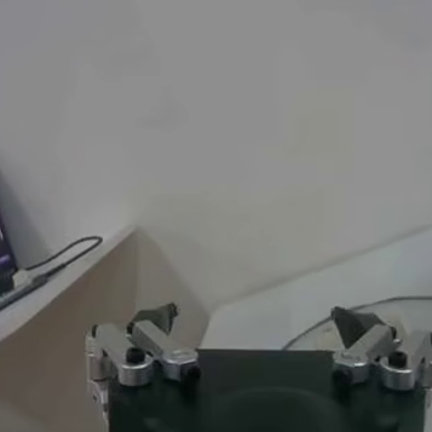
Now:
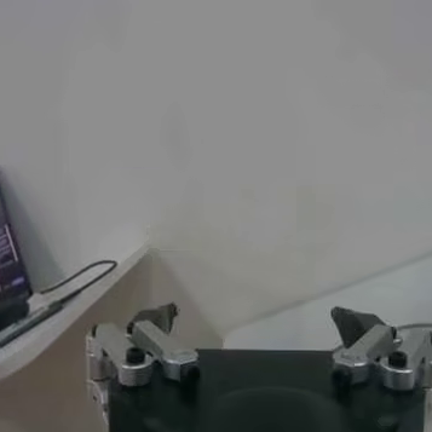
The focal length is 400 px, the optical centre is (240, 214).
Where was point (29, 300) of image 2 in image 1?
[14, 276]
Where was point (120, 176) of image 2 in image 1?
[106, 153]
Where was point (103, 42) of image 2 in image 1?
[87, 16]
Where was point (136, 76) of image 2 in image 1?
[121, 51]
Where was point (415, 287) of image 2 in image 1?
[398, 263]
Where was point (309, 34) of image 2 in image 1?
[296, 9]
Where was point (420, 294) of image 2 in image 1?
[403, 269]
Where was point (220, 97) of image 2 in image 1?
[207, 73]
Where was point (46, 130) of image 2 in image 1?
[30, 105]
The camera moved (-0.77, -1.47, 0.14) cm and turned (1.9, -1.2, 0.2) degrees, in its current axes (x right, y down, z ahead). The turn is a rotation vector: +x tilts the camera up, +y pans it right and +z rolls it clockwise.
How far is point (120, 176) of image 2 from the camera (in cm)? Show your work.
Same point in image 1: (106, 153)
Lens distortion: small
Corrected for the turn = (106, 153) rotated by (-1.9, 1.2, -0.2) degrees = (116, 167)
Parallax in y = 167 - 176 = -9 px, too small to triangulate
Depth by eye ≈ 68.3 cm
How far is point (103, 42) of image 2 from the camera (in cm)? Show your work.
Same point in image 1: (87, 16)
Lens distortion: small
Corrected for the turn = (87, 16) rotated by (-1.9, 1.2, -0.2) degrees = (98, 34)
Parallax in y = 34 - 42 = -8 px, too small to triangulate
Depth by eye ≈ 63.8 cm
